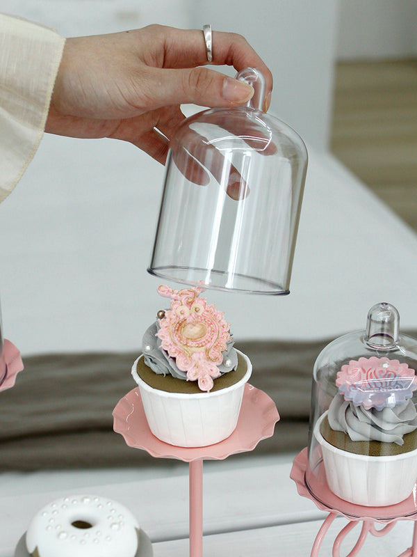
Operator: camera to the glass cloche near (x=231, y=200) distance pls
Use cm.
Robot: ~66.7 centimeters
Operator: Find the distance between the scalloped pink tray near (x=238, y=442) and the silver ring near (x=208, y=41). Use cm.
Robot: ~28.2 centimeters
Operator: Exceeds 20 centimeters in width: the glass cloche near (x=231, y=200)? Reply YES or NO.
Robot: NO
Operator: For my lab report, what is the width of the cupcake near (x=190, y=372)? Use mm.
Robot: ~62 millimeters
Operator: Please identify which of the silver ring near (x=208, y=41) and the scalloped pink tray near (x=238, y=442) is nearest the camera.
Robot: The scalloped pink tray
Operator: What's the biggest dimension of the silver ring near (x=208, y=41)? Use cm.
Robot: ~2.4 centimeters
